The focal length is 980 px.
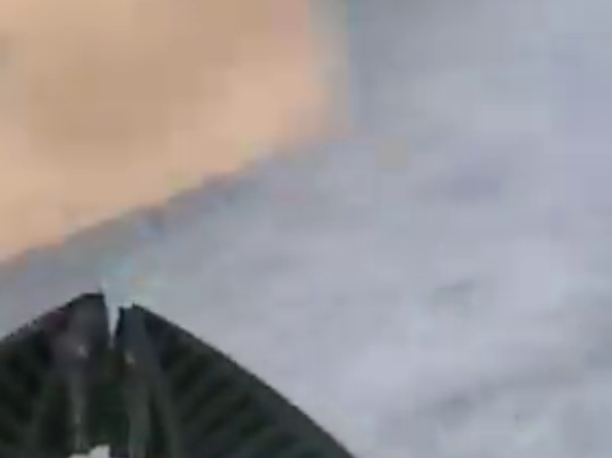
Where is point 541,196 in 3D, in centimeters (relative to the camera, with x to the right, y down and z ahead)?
(5.5, -0.8, 23.8)

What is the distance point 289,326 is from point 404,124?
0.052 m

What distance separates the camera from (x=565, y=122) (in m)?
0.236

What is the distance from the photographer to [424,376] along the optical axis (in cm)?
23.8

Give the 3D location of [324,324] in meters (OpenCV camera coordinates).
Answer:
(0.004, 0.022, 0.225)

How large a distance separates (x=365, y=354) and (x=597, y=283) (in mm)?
63

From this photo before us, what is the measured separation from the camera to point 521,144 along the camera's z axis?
23.3 cm

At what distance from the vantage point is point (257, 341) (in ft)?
0.720

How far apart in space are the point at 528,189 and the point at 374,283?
1.70 inches

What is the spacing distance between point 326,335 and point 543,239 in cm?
5.8

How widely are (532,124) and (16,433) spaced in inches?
6.29

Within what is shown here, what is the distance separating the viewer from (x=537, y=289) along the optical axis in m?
0.244

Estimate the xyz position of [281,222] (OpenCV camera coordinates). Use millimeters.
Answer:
(-5, -1, 215)

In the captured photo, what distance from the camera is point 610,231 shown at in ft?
0.815

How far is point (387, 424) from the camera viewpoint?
0.780ft

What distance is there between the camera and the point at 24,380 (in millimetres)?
113

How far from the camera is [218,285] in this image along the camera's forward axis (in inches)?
8.38
